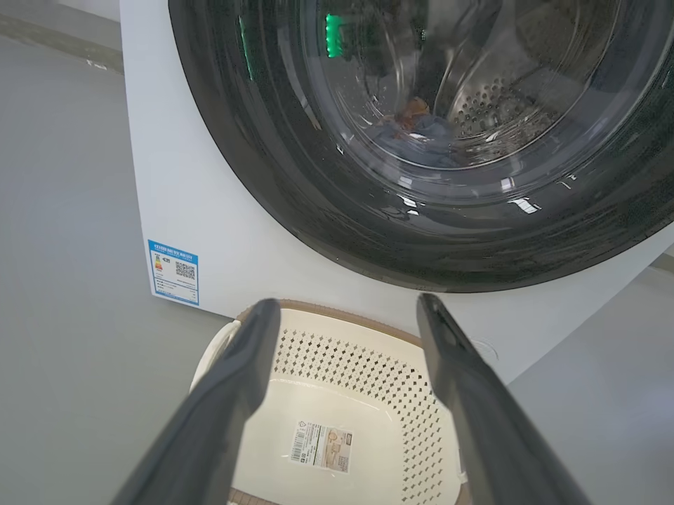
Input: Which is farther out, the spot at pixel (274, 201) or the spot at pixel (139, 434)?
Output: The spot at pixel (139, 434)
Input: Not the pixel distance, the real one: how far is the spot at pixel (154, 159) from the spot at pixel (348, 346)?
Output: ~31.7 centimeters
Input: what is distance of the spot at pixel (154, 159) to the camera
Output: ~35.9 centimeters
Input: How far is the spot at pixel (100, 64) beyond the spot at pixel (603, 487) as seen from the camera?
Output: ~49.9 centimeters
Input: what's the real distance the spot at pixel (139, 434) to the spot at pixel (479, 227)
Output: ~43.7 centimeters
